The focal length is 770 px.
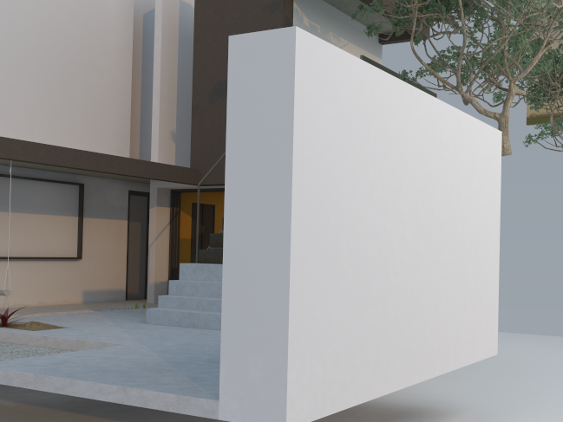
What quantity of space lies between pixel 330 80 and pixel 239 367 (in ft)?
6.18

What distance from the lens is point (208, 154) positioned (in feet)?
41.4

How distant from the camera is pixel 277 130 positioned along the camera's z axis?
14.9 ft

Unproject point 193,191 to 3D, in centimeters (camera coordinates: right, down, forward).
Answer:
(-155, -34, 1371)

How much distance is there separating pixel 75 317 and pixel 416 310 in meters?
5.40

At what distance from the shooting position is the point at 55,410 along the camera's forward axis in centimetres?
783

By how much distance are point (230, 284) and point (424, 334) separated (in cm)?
222

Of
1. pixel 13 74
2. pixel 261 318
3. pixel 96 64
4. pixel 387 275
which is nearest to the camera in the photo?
pixel 261 318

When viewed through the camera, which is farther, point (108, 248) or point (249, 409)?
point (108, 248)

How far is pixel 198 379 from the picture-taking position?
5400mm

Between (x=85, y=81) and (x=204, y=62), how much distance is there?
216 centimetres

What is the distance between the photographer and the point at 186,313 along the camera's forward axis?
900 centimetres

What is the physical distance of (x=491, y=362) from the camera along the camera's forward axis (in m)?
11.8

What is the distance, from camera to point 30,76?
12.4 meters

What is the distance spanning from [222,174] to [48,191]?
2.84m

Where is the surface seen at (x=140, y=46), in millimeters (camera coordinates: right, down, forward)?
(-2713, -3187, 15086)

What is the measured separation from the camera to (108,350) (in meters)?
6.85

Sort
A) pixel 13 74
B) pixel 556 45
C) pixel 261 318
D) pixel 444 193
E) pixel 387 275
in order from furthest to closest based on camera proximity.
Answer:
pixel 556 45
pixel 13 74
pixel 444 193
pixel 387 275
pixel 261 318

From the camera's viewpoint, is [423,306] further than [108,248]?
No

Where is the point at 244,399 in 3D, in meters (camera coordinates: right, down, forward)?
(-0.22, 1.13, 4.56)

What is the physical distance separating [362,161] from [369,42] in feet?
32.4

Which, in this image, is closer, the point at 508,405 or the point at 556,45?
the point at 508,405

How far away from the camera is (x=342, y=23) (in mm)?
13670
